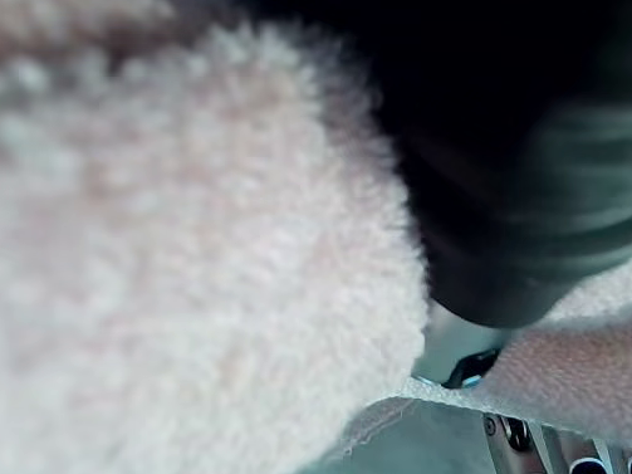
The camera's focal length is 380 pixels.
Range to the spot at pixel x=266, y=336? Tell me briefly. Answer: Close to 64 millimetres.
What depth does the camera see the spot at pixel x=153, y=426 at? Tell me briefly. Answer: Its depth is about 55 millimetres.
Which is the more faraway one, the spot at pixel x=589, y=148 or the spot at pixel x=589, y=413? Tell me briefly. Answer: The spot at pixel x=589, y=413, it's more distant.
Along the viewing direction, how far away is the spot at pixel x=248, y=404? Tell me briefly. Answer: About 65 millimetres from the camera.
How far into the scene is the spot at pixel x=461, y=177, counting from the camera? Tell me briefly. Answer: It's 68 millimetres away.
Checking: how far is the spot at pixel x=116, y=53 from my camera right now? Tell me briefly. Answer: 50 millimetres or so.
